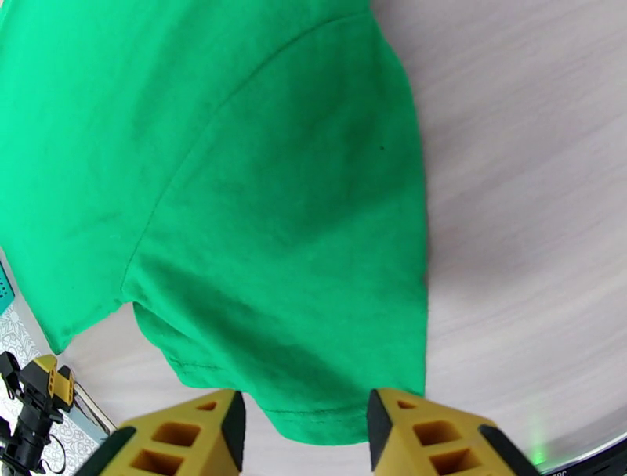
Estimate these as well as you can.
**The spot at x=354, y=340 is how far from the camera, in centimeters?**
13.2 cm

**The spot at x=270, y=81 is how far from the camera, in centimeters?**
9.9 cm

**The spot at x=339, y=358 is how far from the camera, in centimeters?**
13.9 cm

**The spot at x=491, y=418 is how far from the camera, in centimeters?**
12.6 cm

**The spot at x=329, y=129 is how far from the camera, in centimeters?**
10.0 cm

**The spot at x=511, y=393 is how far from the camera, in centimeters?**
11.6 cm

